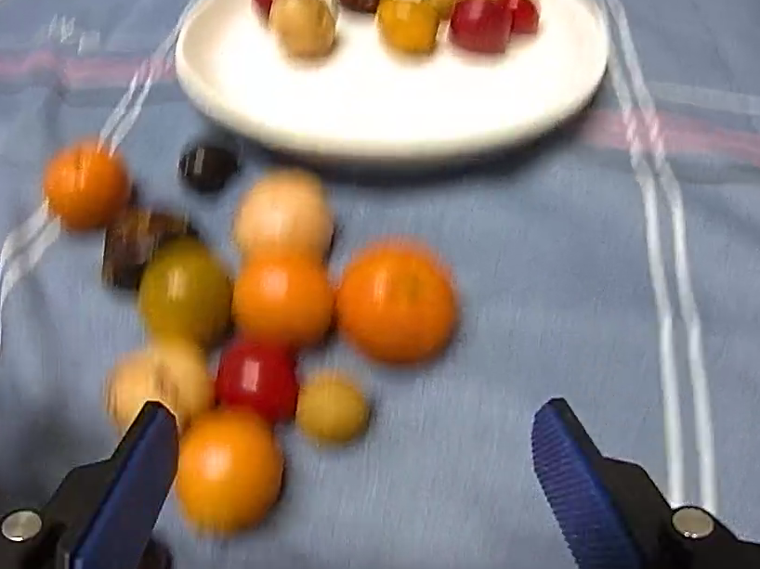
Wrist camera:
(1) Judging by the image, how wide do you think the orange fruit near (394, 301) is, in centimetres? Format: JSON
Solution: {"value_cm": 4.3}
(2) What is the Euclidean distance between the white plate near (368, 104) and the orange fruit near (394, 301), in centimetres? Format: JSON
Solution: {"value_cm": 15.2}
